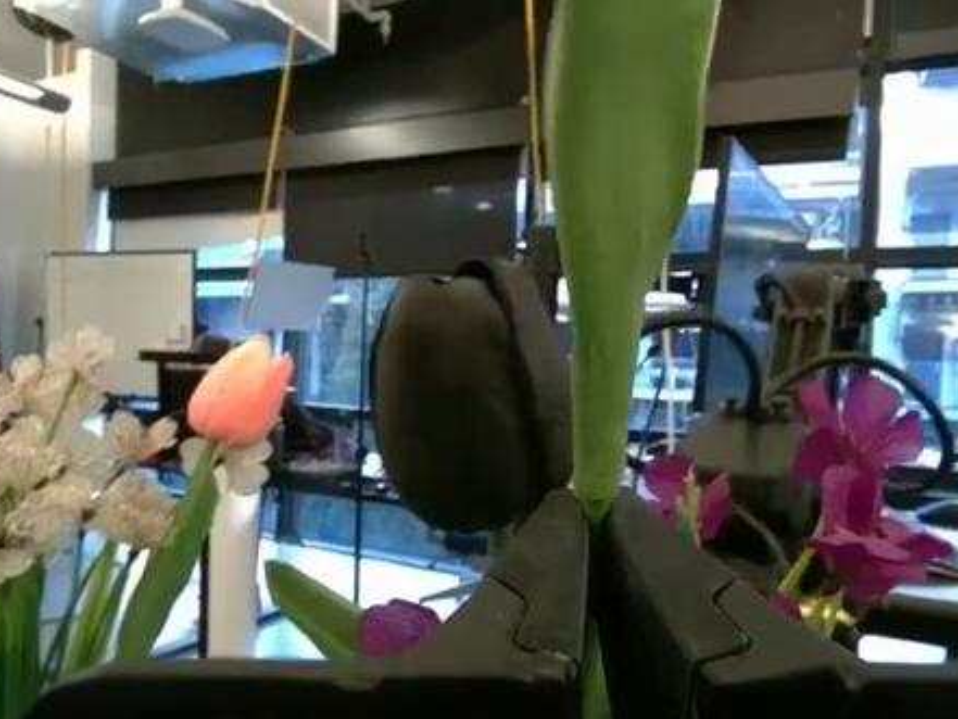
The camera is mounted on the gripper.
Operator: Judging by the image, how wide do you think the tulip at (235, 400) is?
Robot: About 0.033 m.
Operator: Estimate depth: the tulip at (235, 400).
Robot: About 0.269 m.
